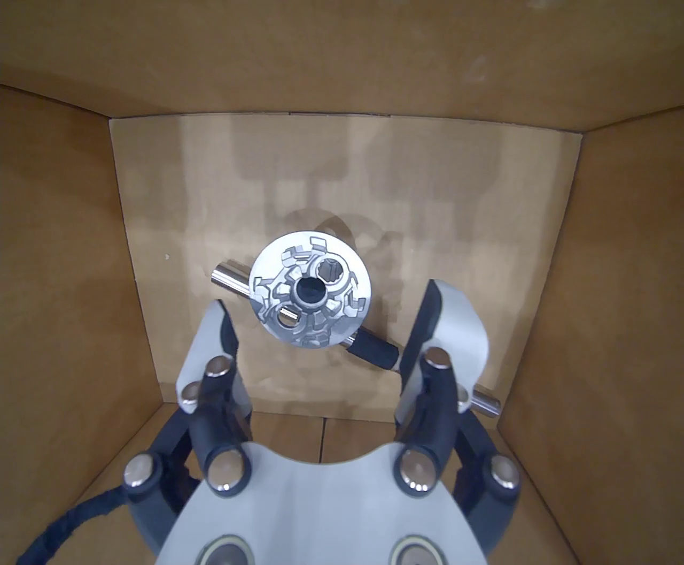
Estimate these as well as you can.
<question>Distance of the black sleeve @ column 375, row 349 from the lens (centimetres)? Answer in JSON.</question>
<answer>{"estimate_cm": 17.4}</answer>
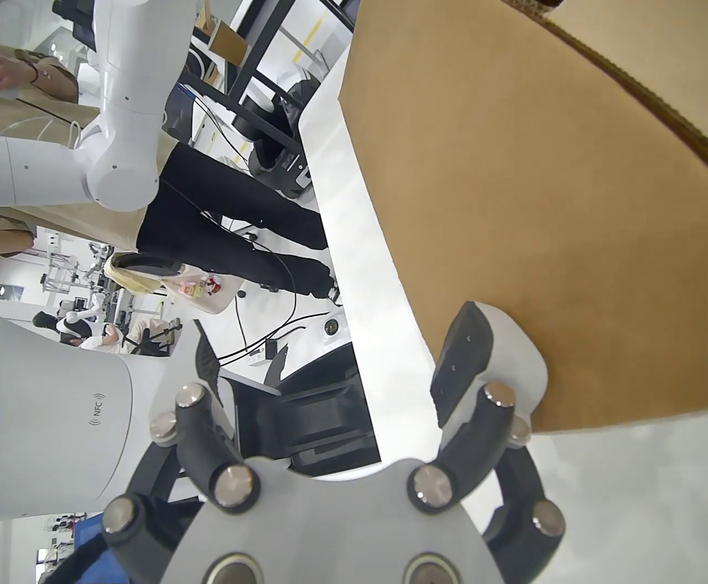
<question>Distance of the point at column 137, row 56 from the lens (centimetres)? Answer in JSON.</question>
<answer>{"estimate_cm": 28.0}</answer>
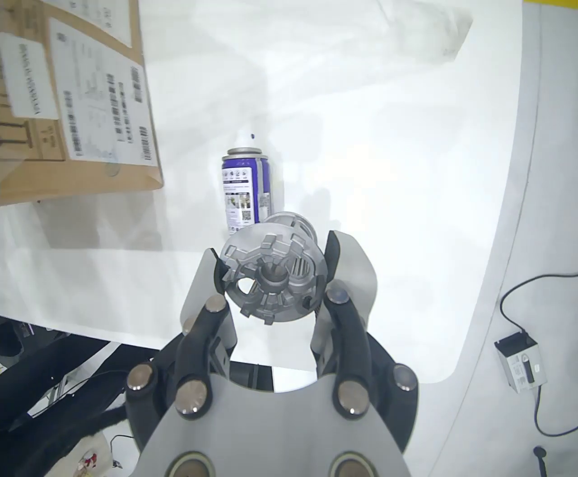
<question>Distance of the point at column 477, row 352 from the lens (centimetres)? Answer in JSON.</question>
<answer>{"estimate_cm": 91.2}</answer>
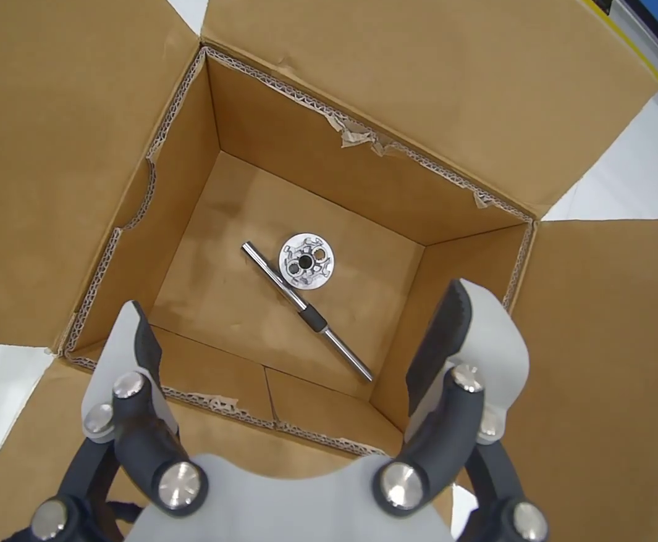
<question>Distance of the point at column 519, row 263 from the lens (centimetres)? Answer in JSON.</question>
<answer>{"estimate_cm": 26.1}</answer>
